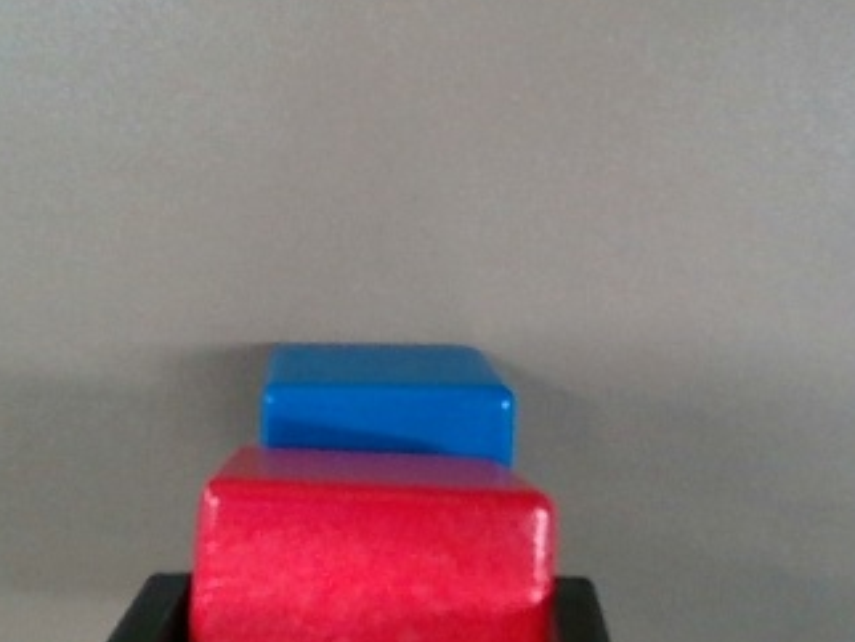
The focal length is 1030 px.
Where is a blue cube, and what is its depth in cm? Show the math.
Location: (388, 404)
Opposite edges: (264, 387), (515, 410)
Size in pixels = √((515 − 264)² + (410 − 387)²) = 252 px
Real size ≈ 4.9 cm
Depth = focal length × real size / size in pixels = 1030 × 4.9 / 252 = 20.0 cm
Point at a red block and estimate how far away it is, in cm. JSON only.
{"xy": [362, 640], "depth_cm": 14.6}
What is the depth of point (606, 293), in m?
0.252
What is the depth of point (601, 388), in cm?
25.4
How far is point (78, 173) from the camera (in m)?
0.234
